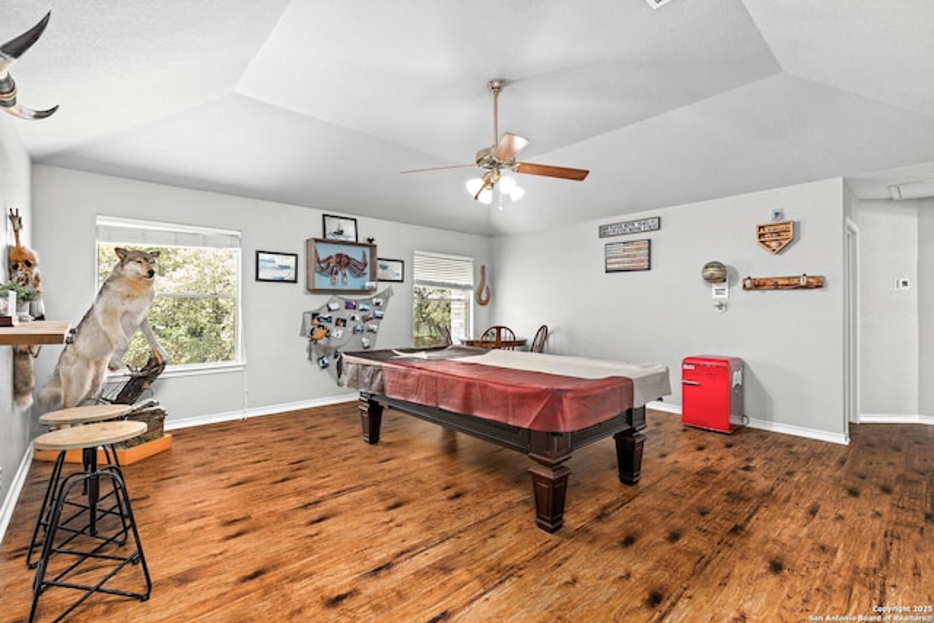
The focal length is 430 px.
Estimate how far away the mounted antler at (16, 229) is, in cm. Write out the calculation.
Edges: (11, 208), (20, 246)
Actual size ≈ 24.5 cm
Size in pixels = √((20 - 11)² + (246 - 208)²) = 39 px
Depth = focal length · actual size / size in pixels = 430 · 24.5 / 39 = 270.1 cm
